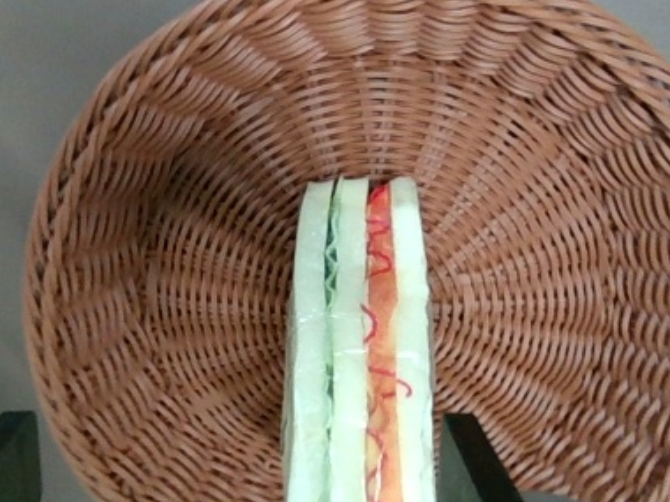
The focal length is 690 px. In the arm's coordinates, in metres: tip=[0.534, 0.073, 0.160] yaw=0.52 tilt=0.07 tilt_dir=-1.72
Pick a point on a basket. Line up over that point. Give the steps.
Basket: pixel (170, 215)
Where the gripper would land: (281, 248)
Gap right in the picture ≈ -0.050 m
Gap up in the picture ≈ 0.015 m
Picture right, in the arm's axes = (cos(yaw), sin(yaw)) = (cos(0.52), sin(0.52)) = (0.868, 0.497)
Picture up, in the arm's axes = (-sin(yaw), cos(yaw)) = (-0.497, 0.868)
Move = gap right × picture right + gap up × picture up = -0.050 × (0.868, 0.497) + 0.015 × (-0.497, 0.868) = (-0.051, -0.012) m
Goal = tip + move = (0.534, 0.073) + (-0.051, -0.012) = (0.483, 0.061) m
Distance to move = √((-0.051)² + (-0.012)²) = 0.052 m
Already lined up (within 0.02 m)? 0.052 ≥ 0.02, so no
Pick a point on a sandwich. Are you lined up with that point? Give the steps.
Sandwich: pixel (362, 374)
Where the gripper would land: (281, 248)
Gap right in the picture ≈ 0.032 m
Gap up in the picture ≈ -0.025 m
Picture right, in the arm's axes = (cos(yaw), sin(yaw)) = (cos(0.52), sin(0.52)) = (0.868, 0.497)
Picture up, in the arm's axes = (-sin(yaw), cos(yaw)) = (-0.497, 0.868)
Move = gap right × picture right + gap up × picture up = 0.032 × (0.868, 0.497) + (-0.025) × (-0.497, 0.868) = (0.040, -0.006) m
Goal = tip + move = (0.534, 0.073) + (0.040, -0.006) = (0.574, 0.067) m
Distance to move = √(0.040² + (-0.006)²) = 0.040 m
Lined up (within 0.02 m)? 0.040 ≥ 0.02, so no
